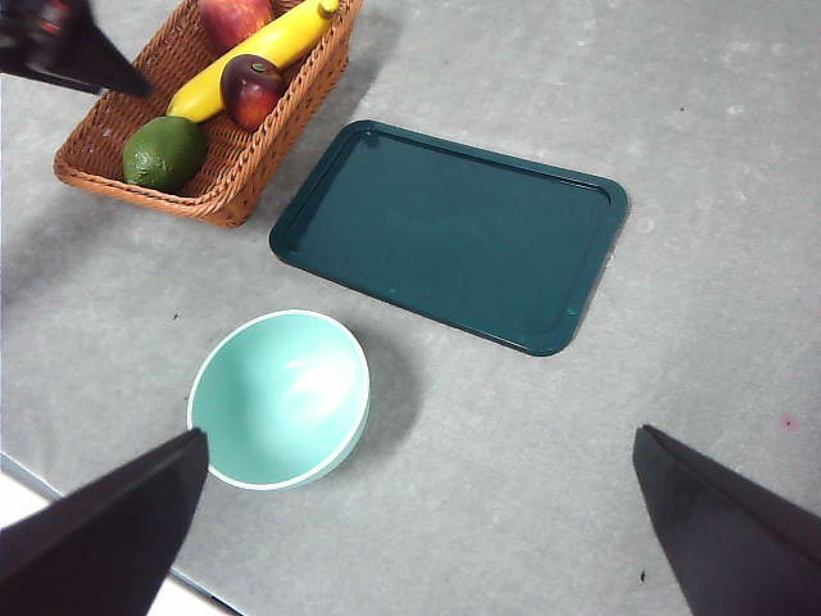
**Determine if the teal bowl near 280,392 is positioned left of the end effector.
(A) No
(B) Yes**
B

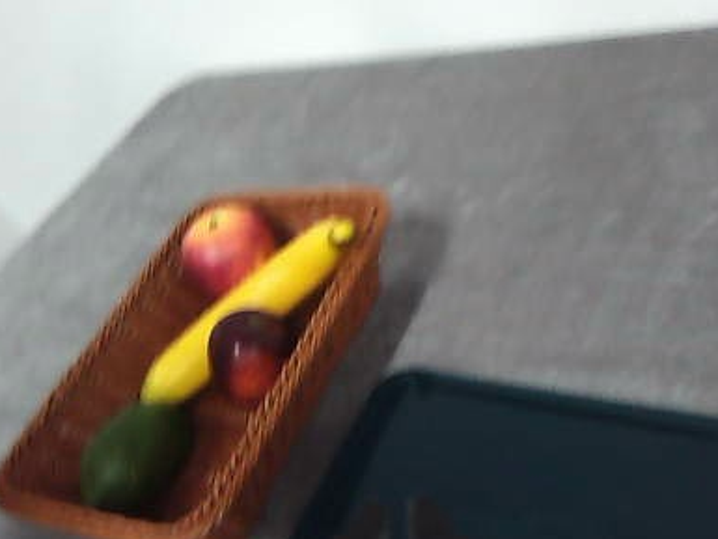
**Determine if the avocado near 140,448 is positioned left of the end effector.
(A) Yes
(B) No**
A

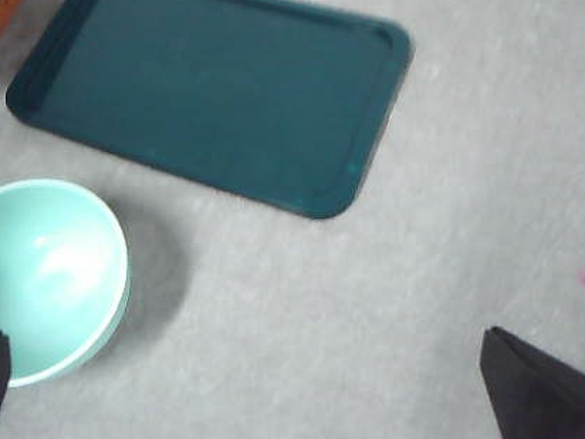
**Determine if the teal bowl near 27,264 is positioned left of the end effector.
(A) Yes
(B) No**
A

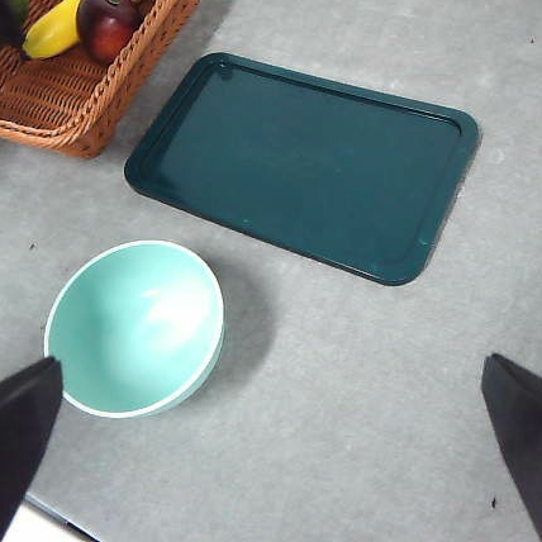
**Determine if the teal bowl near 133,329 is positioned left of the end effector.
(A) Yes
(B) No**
A

